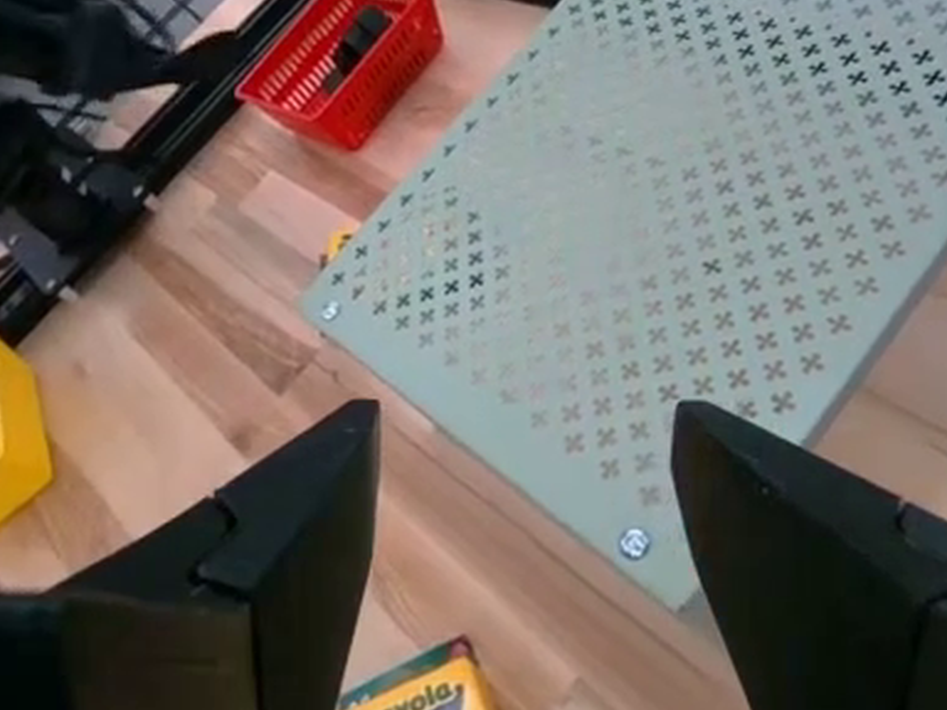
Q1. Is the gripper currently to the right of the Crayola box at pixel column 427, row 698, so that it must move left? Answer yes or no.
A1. Yes.

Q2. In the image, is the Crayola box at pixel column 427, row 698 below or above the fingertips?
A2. Below.

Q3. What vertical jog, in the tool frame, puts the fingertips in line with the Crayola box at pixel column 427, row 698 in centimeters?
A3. Down: 23.5 cm.

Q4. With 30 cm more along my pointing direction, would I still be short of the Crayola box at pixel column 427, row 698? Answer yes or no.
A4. No.

